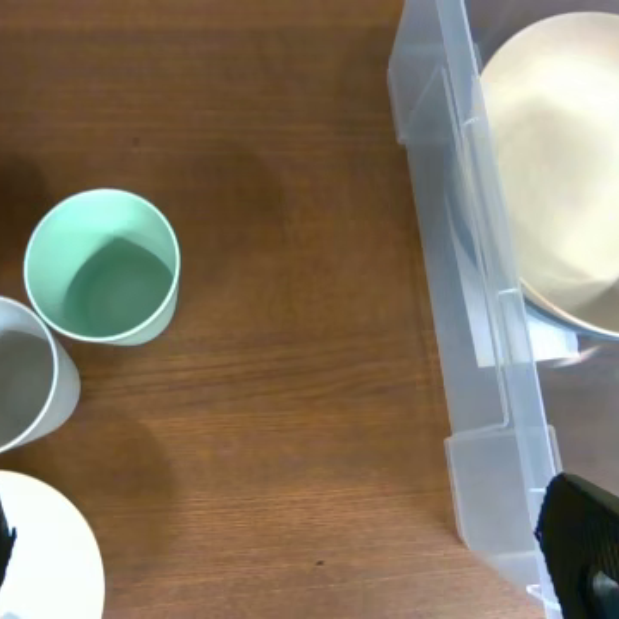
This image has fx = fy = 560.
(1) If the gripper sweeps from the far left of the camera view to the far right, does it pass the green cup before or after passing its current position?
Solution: before
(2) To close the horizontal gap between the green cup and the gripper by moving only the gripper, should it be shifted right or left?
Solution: left
